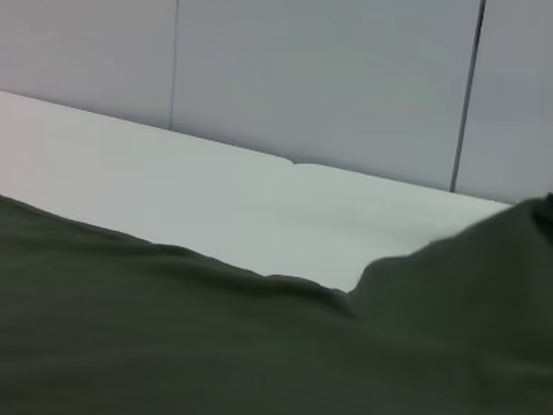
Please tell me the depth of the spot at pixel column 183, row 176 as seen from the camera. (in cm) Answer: Around 89.7 cm.
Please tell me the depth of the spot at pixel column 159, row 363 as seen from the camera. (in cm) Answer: Around 50.2 cm.
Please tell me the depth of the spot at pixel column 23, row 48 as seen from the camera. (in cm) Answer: Around 117.8 cm.
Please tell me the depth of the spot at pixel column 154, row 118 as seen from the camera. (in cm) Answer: Around 110.4 cm.
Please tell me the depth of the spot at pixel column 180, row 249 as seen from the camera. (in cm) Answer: Around 66.7 cm.
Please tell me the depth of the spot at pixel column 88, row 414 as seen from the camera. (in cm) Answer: Around 44.5 cm.
